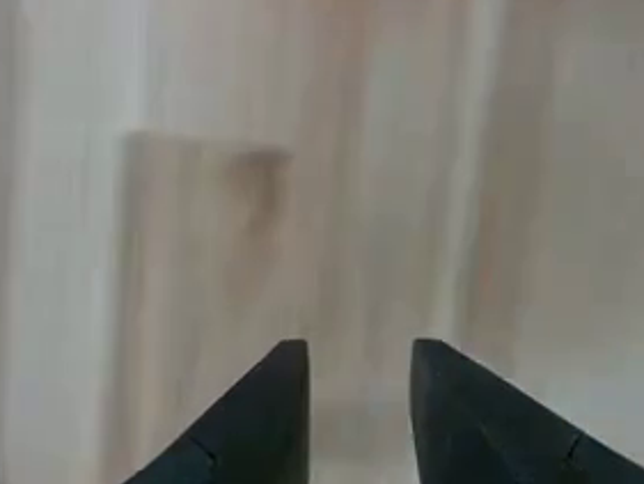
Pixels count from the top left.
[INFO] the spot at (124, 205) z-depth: 188 mm
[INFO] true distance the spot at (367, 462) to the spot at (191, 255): 66 mm
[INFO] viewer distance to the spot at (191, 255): 184 mm
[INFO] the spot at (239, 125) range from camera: 177 mm
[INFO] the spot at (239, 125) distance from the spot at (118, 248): 46 mm
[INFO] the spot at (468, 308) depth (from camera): 168 mm
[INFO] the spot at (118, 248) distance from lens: 189 mm
